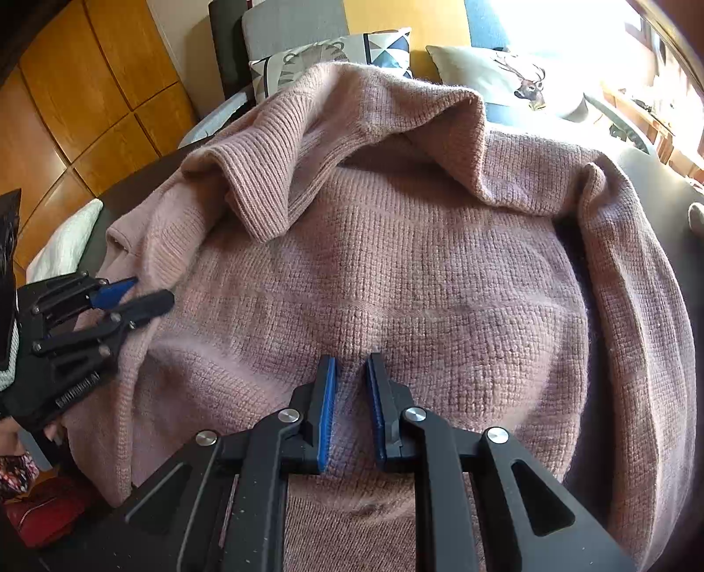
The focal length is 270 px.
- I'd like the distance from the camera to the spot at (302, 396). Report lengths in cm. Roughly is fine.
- Its depth is about 9 cm.
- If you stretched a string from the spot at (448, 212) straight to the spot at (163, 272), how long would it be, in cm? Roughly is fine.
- Around 19 cm, point to point.
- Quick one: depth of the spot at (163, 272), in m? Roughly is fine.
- The depth is 0.15 m.
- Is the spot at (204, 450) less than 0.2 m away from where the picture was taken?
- yep
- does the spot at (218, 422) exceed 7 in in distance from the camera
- nope
